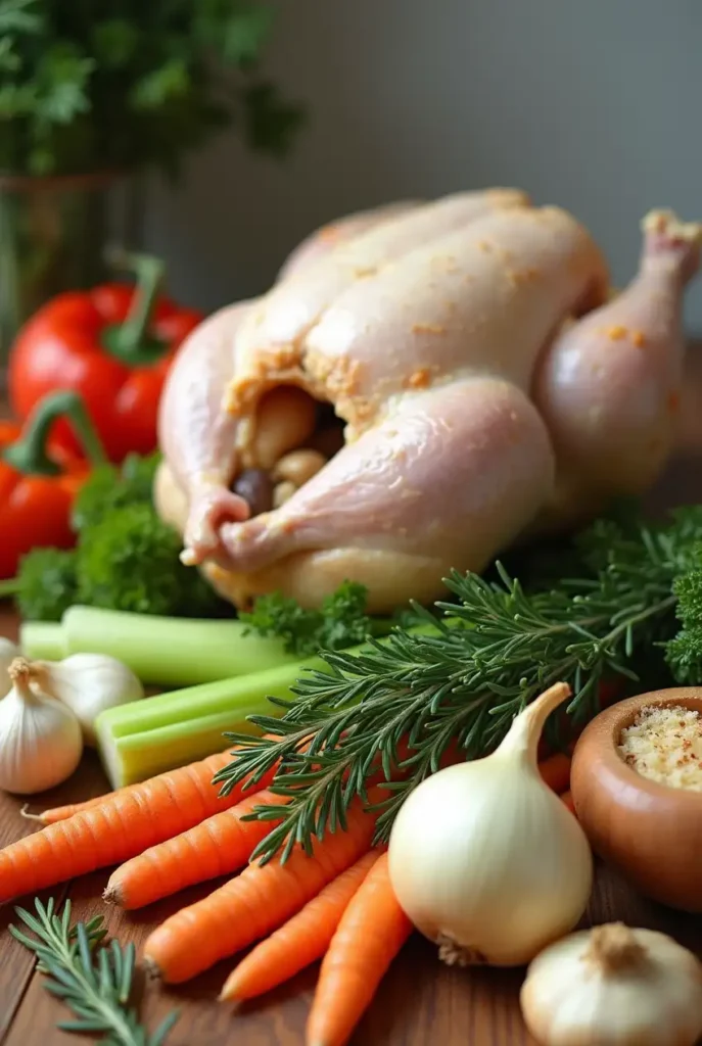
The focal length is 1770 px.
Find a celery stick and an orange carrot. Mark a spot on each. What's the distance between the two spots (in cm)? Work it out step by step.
Celery stick: at (169, 645), depth ≈ 72.2 cm
Orange carrot: at (254, 902), depth ≈ 59.7 cm
Difference in the image plane ≈ 8.9 cm
Depth difference = 72.2 - 59.7 = 12.5 cm
Straight-line distance = sqrt(difference in the image plane^2 + depth difference^2) = sqrt(8.9^2 + 12.5^2) = 15.3 cm
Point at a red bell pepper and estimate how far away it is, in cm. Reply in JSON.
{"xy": [102, 355], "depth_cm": 93.8}
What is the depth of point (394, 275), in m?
0.74
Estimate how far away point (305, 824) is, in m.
0.60
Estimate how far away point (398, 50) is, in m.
1.06
